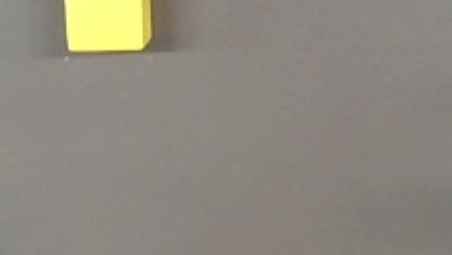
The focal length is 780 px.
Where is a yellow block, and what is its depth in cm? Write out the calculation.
Location: (109, 3)
Opposite edges: (65, 11), (149, 11)
Span in the image = 149 - 65 = 84 px
Real span ≈ 5.4 cm
Depth = focal length * real span / span in the image = 780 * 5.4 / 84 = 50.1 cm
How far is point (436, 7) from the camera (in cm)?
53.0
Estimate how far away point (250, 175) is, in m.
0.570
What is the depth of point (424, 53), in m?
0.538
